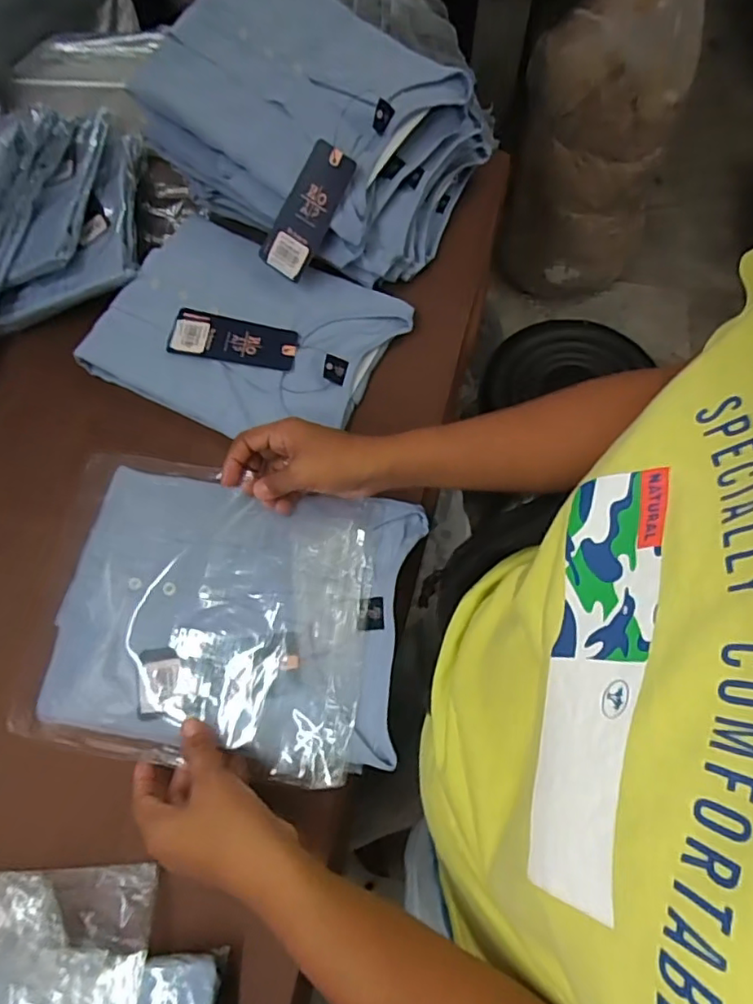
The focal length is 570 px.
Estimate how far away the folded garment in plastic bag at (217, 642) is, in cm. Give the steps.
Endpoints: (23, 687), (395, 750)
True span ≈ 29.7 cm
Span in pixels = √((395 - 23)² + (750 - 687)²) = 377 px
Distance = focal length × true span / span in pixels = 570 × 29.7 / 377 = 44.9 cm
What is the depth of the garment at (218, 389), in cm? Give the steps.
Endpoints: (124, 287), (363, 395)
True span ≈ 26.5 cm
Span in pixels = √((363 - 124)² + (395 - 287)²) = 262 px
Distance = focal length × true span / span in pixels = 570 × 26.5 / 262 = 57.7 cm
